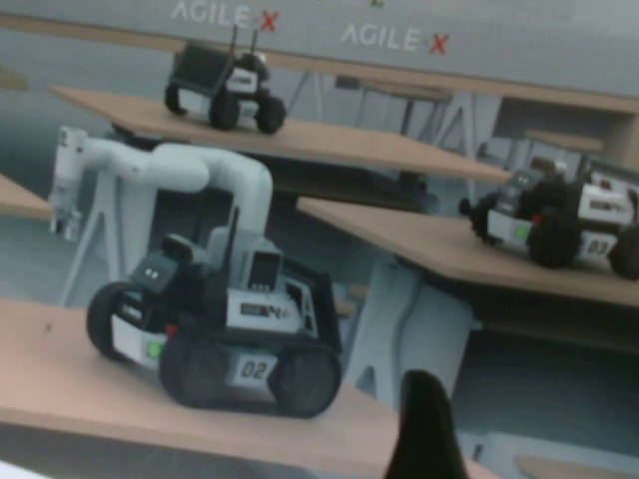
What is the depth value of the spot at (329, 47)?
approx. 13.4 cm
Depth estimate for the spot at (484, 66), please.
approx. 13.0 cm
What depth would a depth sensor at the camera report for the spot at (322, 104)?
approx. 13.5 cm
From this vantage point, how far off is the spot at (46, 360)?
approx. 15.0 cm
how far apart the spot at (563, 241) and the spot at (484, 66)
approx. 4.1 cm
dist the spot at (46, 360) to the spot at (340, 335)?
approx. 7.3 cm
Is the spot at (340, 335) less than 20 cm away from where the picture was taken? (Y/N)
Y
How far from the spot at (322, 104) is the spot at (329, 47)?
approx. 1.2 cm
